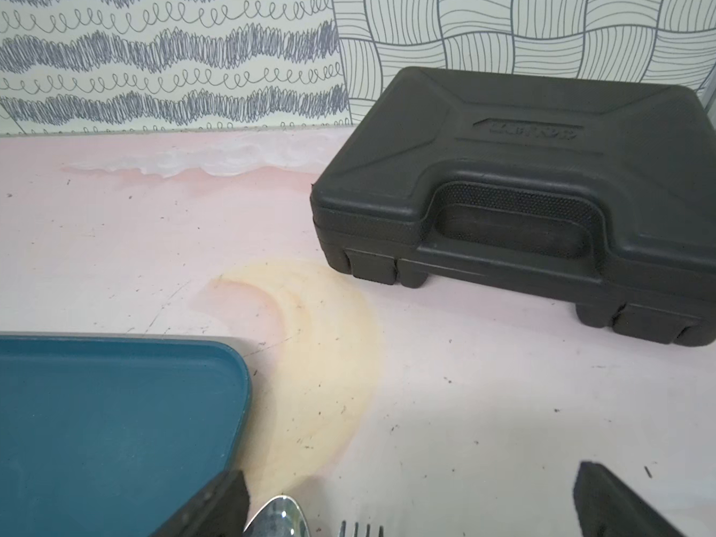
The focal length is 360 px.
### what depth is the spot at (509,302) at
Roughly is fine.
Roughly 22 cm from the viewpoint.

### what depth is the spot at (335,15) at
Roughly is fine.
Roughly 37 cm from the viewpoint.

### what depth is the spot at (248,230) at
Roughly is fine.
Roughly 30 cm from the viewpoint.

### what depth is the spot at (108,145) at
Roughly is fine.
Roughly 43 cm from the viewpoint.

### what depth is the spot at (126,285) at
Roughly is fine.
Roughly 28 cm from the viewpoint.

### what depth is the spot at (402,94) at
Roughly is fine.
Roughly 28 cm from the viewpoint.

